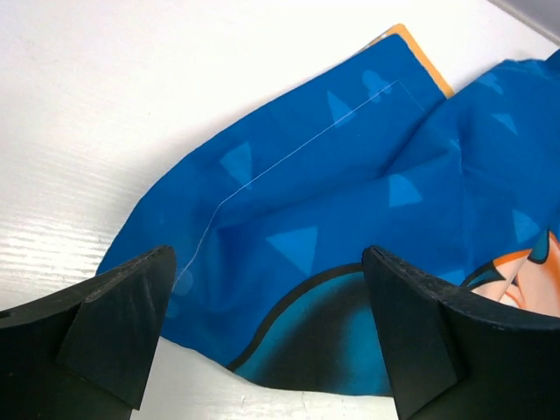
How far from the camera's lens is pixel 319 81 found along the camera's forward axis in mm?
314

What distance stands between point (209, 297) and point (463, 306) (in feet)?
0.503

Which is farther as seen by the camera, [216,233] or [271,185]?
[271,185]

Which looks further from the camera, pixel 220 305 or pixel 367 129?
pixel 367 129

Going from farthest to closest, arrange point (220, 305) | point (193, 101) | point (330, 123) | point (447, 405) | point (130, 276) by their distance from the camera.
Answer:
point (330, 123)
point (193, 101)
point (220, 305)
point (130, 276)
point (447, 405)

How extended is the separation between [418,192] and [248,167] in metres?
0.131

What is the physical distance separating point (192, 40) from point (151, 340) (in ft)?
0.792

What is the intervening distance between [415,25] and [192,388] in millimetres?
440

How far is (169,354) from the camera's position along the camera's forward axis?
0.208m

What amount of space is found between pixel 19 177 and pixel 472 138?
37.3cm

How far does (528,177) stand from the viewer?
332 mm

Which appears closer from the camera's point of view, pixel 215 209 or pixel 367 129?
pixel 215 209

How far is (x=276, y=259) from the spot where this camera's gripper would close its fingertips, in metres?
0.061

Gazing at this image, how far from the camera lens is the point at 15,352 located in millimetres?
62

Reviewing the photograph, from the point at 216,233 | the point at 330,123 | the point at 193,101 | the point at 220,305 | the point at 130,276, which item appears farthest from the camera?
the point at 330,123

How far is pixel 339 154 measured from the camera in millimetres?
299

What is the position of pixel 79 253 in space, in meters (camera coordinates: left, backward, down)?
(0.122, -0.203, 0.023)

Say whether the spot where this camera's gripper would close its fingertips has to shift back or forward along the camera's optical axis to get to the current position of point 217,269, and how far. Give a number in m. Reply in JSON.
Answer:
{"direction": "forward", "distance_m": 0.062}

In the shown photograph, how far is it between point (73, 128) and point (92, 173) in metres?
0.034

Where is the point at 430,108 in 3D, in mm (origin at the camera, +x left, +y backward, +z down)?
(-160, -367, -115)

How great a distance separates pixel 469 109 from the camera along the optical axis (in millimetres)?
352

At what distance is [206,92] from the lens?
267mm

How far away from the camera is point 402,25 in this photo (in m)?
0.392

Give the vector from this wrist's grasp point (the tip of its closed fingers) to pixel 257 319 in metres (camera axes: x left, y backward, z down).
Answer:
(0.009, -0.054, 0.046)

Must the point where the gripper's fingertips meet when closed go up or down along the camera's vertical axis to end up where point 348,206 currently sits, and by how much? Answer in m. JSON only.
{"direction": "up", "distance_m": 0.022}

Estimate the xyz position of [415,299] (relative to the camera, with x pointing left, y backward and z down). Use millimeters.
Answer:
(-37, -96, 24)

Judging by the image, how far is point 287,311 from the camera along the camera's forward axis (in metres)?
0.208
